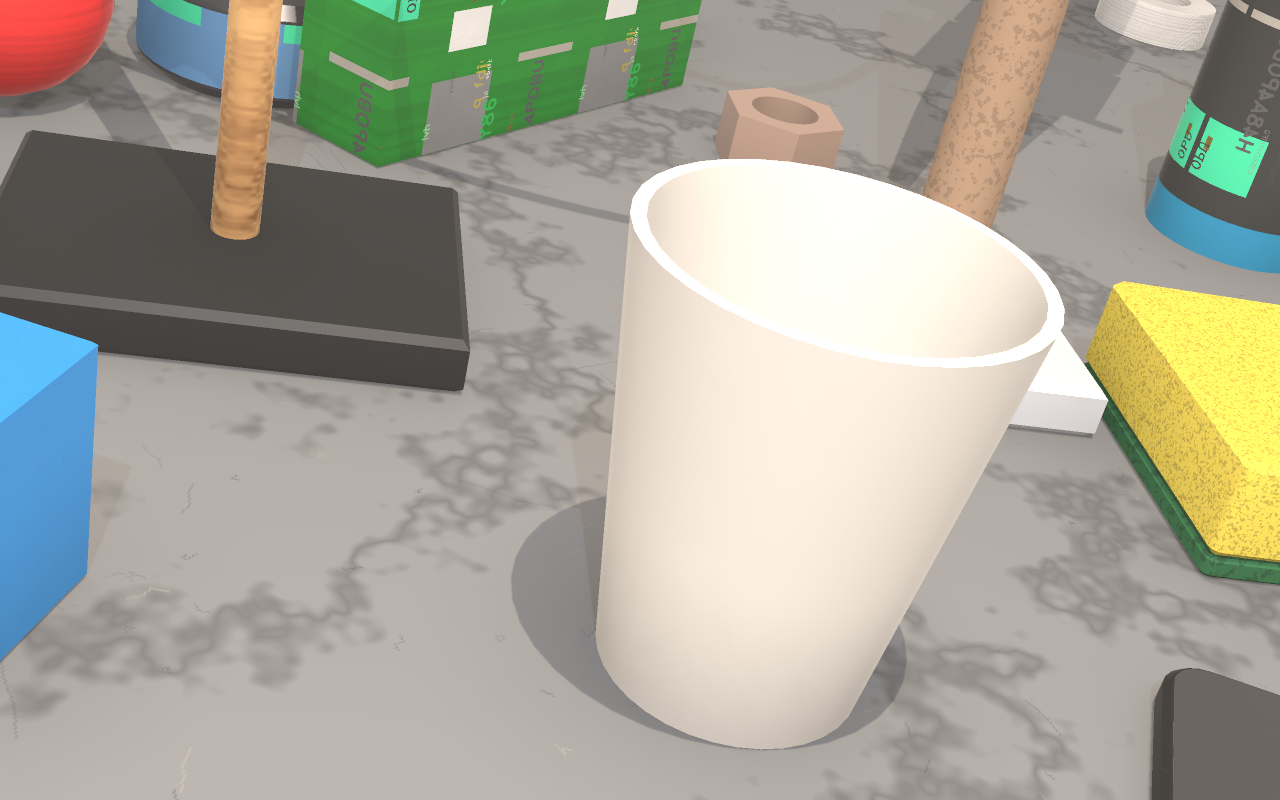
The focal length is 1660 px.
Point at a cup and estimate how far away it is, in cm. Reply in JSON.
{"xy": [796, 435], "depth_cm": 27.6}
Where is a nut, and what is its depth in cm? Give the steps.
Location: (778, 128)
Opposite edges: (720, 120), (843, 131)
Span in the image = √((843 − 720)² + (131 − 120)²) = 123 px
True span ≈ 4.4 cm
Depth = focal length × true span / span in the image = 1660 × 4.4 / 123 = 59.4 cm
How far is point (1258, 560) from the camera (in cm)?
41.3
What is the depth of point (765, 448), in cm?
27.9
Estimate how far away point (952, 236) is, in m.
0.327
